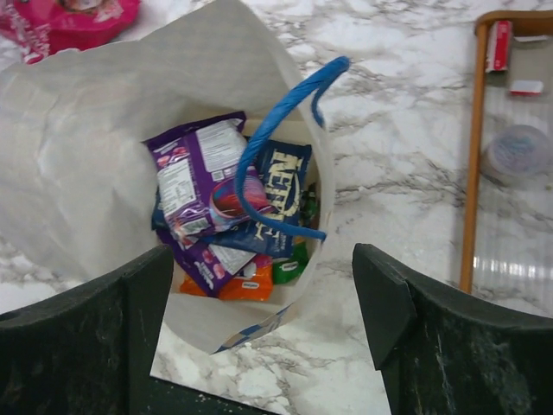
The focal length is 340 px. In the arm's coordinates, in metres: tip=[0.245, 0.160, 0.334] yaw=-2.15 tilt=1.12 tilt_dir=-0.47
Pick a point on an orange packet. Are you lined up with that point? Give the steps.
Orange packet: at (252, 283)
Where the gripper would land if it went straight down: (323, 275)
Offset right in the picture ≈ -0.079 m
Offset up in the picture ≈ -0.010 m
Picture right, in the arm's axes = (cos(yaw), sin(yaw)) = (cos(-2.15), sin(-2.15)) = (-0.547, -0.837)
Picture up, in the arm's axes = (-sin(yaw), cos(yaw)) = (0.837, -0.547)
Move = offset right · picture right + offset up · picture up = -0.079 · (-0.547, -0.837) + (-0.010) · (0.837, -0.547) = (0.035, 0.072) m
Target = tip + move = (0.245, 0.160) + (0.035, 0.072) = (0.280, 0.232) m
Distance to move = √(0.035² + 0.072²) = 0.080 m
Lined up (within 0.02 m)? 0.080 ≥ 0.02, so no
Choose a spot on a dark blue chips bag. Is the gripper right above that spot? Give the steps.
Dark blue chips bag: at (281, 164)
Where the gripper would land if it went straight down: (323, 275)
Offset right in the picture ≈ -0.038 m
Offset up in the picture ≈ 0.129 m
Picture right, in the arm's axes = (cos(yaw), sin(yaw)) = (cos(-2.15), sin(-2.15)) = (-0.547, -0.837)
Picture up, in the arm's axes = (-sin(yaw), cos(yaw)) = (0.837, -0.547)
Move = offset right · picture right + offset up · picture up = -0.038 · (-0.547, -0.837) + 0.129 · (0.837, -0.547) = (0.129, -0.039) m
Target = tip + move = (0.245, 0.160) + (0.129, -0.039) = (0.374, 0.121) m
Distance to move = √(0.129² + (-0.039)²) = 0.135 m
Lined up (within 0.02 m)? 0.135 ≥ 0.02, so no
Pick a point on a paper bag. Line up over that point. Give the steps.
Paper bag: at (79, 111)
Where the gripper would land if it went straight down: (323, 275)
Offset right in the picture ≈ -0.233 m
Offset up in the picture ≈ 0.167 m
Picture right, in the arm's axes = (cos(yaw), sin(yaw)) = (cos(-2.15), sin(-2.15)) = (-0.547, -0.837)
Picture up, in the arm's axes = (-sin(yaw), cos(yaw)) = (0.837, -0.547)
Move = offset right · picture right + offset up · picture up = -0.233 · (-0.547, -0.837) + 0.167 · (0.837, -0.547) = (0.267, 0.104) m
Target = tip + move = (0.245, 0.160) + (0.267, 0.104) = (0.512, 0.264) m
Distance to move = √(0.267² + 0.104²) = 0.287 m
Already lined up (within 0.02 m)? 0.287 ≥ 0.02, so no
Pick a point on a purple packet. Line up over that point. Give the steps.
Purple packet: at (196, 155)
Where the gripper would land if it went straight down: (323, 275)
Offset right in the picture ≈ -0.136 m
Offset up in the picture ≈ 0.140 m
Picture right, in the arm's axes = (cos(yaw), sin(yaw)) = (cos(-2.15), sin(-2.15)) = (-0.547, -0.837)
Picture up, in the arm's axes = (-sin(yaw), cos(yaw)) = (0.837, -0.547)
Move = offset right · picture right + offset up · picture up = -0.136 · (-0.547, -0.837) + 0.140 · (0.837, -0.547) = (0.192, 0.037) m
Target = tip + move = (0.245, 0.160) + (0.192, 0.037) = (0.437, 0.197) m
Distance to move = √(0.192² + 0.037²) = 0.196 m
Already lined up (within 0.02 m)? 0.196 ≥ 0.02, so no
